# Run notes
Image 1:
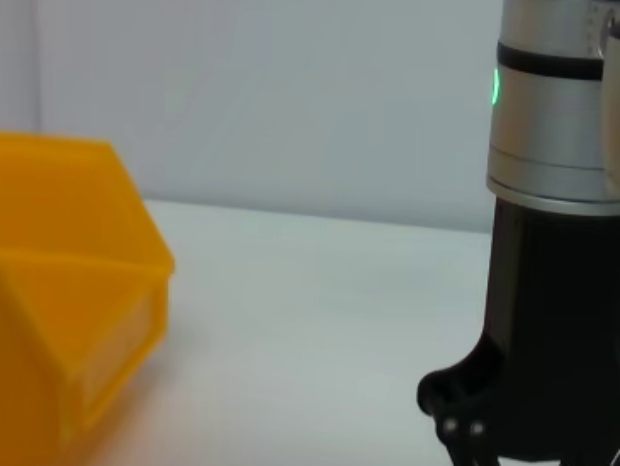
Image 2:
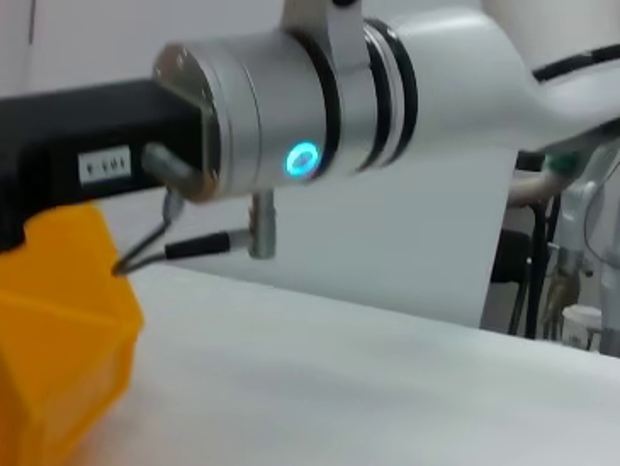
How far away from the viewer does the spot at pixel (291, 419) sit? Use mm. I'd estimate 588 millimetres.
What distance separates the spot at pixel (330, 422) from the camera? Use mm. It's roughly 593 millimetres from the lens.
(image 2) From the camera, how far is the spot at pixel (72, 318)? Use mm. The camera is 533 millimetres from the spot at pixel (72, 318).
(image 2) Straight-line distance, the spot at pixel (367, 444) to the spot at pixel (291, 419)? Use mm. Around 46 millimetres, point to point.
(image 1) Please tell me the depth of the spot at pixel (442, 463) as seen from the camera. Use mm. 463 millimetres.
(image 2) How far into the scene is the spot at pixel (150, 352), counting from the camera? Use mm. I'd say 651 millimetres.
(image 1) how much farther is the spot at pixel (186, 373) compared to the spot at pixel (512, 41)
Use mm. Roughly 230 millimetres farther from the camera.
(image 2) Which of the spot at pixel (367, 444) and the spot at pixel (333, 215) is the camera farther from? The farther one is the spot at pixel (333, 215).
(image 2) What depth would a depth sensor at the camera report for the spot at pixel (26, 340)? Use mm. It's roughly 531 millimetres from the lens.
